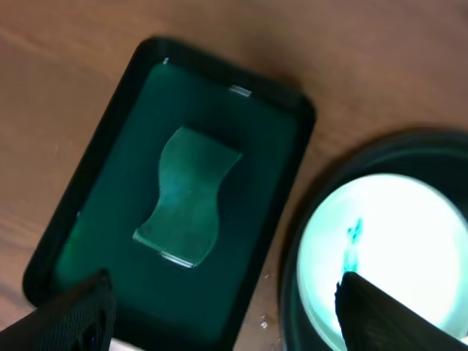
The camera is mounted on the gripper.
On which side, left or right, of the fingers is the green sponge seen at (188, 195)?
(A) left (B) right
(A)

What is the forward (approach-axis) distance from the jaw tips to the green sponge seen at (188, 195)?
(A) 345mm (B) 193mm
(B)

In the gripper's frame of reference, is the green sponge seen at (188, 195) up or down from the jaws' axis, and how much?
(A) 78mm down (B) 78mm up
(A)

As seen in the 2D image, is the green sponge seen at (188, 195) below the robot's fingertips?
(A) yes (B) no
(B)

